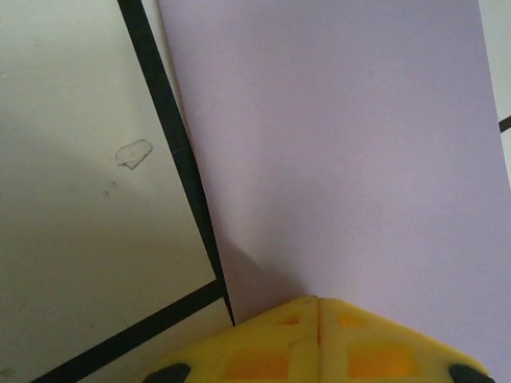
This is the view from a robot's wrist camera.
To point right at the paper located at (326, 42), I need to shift 0 centimetres to the right and 6 centimetres up.
